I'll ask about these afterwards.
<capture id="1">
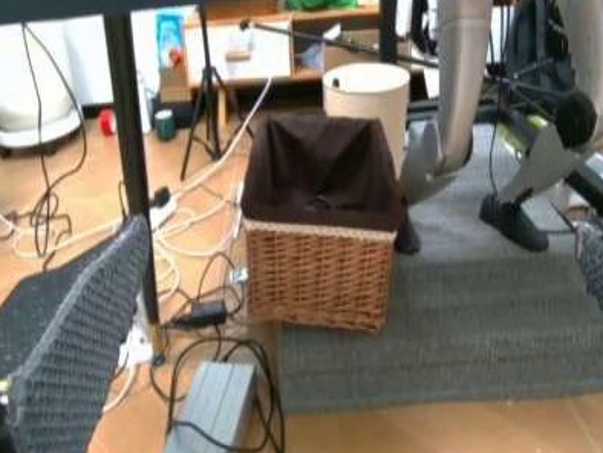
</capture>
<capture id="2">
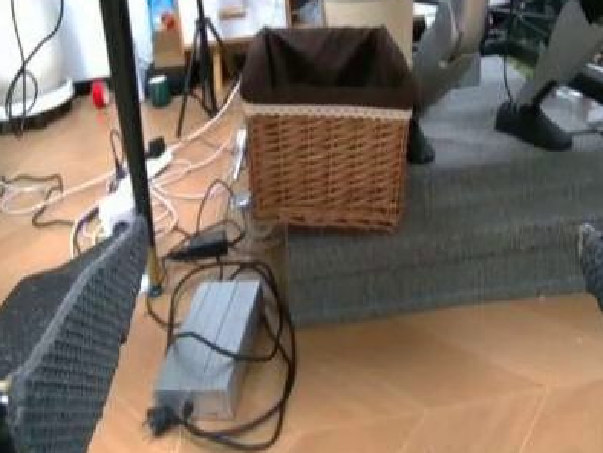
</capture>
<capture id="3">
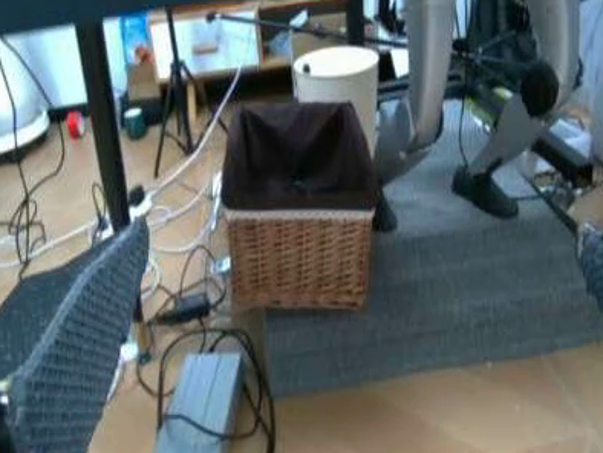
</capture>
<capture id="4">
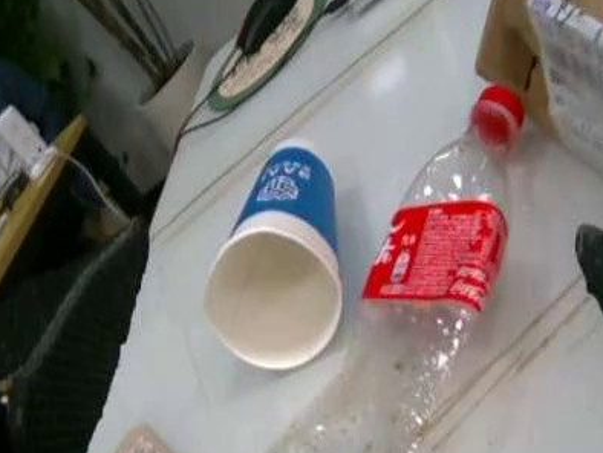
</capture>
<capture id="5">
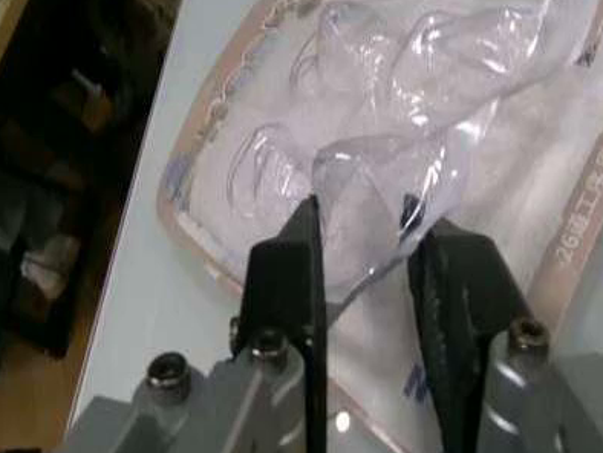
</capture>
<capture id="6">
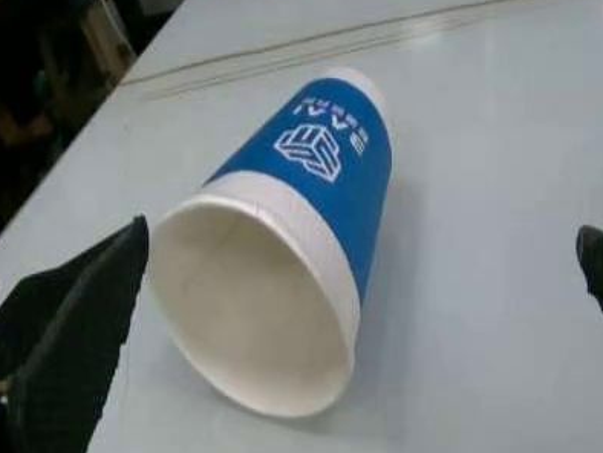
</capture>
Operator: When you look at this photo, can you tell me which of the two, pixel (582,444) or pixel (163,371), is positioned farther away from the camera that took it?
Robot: Pixel (163,371) is the more distant one.
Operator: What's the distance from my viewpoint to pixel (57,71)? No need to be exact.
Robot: Depth: 1978 millimeters.
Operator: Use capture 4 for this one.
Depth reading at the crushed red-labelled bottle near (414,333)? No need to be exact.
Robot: Its depth is about 247 millimeters.
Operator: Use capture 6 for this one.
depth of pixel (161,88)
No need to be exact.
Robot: That's 441 millimeters.
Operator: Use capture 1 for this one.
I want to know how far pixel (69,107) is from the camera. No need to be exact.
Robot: That's 2386 millimeters.
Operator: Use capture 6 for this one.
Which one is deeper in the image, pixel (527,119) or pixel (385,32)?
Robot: Looks like pixel (385,32).
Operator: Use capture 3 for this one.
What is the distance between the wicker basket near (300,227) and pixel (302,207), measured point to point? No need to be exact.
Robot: Straight line: 35 millimeters.
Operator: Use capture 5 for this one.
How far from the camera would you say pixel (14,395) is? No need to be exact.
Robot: Roughly 1966 millimeters.
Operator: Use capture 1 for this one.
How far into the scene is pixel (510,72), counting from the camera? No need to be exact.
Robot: About 2200 millimeters from the camera.
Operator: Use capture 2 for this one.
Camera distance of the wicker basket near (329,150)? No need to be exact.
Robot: Its depth is about 915 millimeters.
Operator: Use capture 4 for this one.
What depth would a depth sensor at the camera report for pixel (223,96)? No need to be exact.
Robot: It's about 726 millimeters away.
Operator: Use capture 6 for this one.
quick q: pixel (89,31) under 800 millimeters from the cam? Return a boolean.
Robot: false
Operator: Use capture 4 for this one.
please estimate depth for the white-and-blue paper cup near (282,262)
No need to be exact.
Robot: 329 millimeters from the camera.
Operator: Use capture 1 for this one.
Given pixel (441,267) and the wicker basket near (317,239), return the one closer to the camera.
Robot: It's the wicker basket near (317,239).
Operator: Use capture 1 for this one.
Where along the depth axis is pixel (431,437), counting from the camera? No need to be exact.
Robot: 1003 millimeters from the camera.
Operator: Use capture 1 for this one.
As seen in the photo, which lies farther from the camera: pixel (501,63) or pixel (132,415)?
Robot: Pixel (501,63) is more distant.
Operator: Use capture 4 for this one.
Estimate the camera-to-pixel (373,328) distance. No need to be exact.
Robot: Its depth is about 282 millimeters.
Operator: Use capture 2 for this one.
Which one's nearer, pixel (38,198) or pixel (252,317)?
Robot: Pixel (252,317) is in front.
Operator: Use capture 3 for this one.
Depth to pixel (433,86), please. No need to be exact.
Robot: Its depth is about 1058 millimeters.
